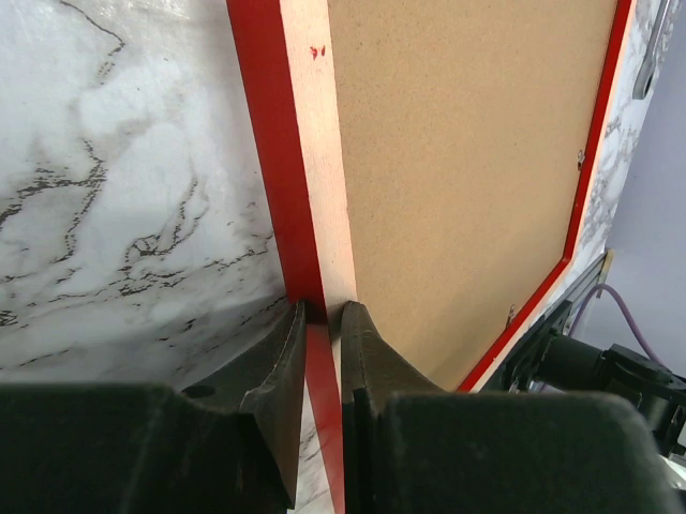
Relative to the camera, the point at column 433, row 121 sits at a depth of 171 mm.
Of the point at column 266, row 425 and the point at column 48, row 194, the more distant from the viewpoint is the point at column 48, row 194.
Between the point at column 241, row 205 and the point at column 551, row 145, the one lying at greater depth is the point at column 551, row 145.
Looking through the camera, the point at column 523, row 87 is about 227 mm away.
Along the camera's viewing axis, the point at column 346, row 72 is 129 mm out.
Straight-line distance, the point at column 266, row 425 to the point at column 523, row 87: 229 mm.
